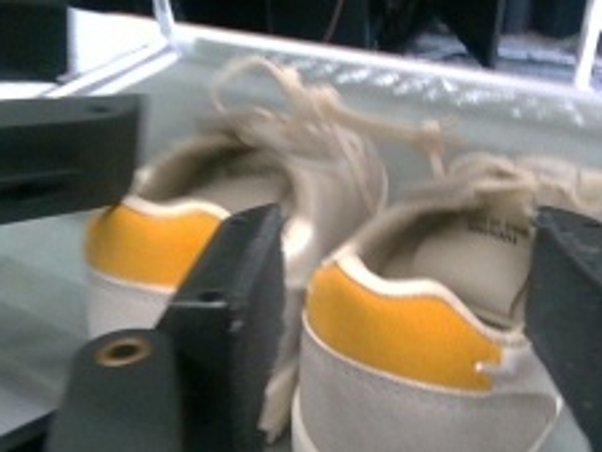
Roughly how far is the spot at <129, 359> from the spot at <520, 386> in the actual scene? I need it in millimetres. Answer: roughly 65 millimetres
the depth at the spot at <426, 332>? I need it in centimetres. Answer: Around 9.1 centimetres.
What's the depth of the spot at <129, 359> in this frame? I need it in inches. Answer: Roughly 2.7 inches.
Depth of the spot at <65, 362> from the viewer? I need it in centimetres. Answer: The depth is 19.5 centimetres.
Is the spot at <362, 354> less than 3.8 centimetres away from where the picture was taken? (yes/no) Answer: No.
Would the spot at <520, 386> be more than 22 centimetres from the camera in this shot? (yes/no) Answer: No.
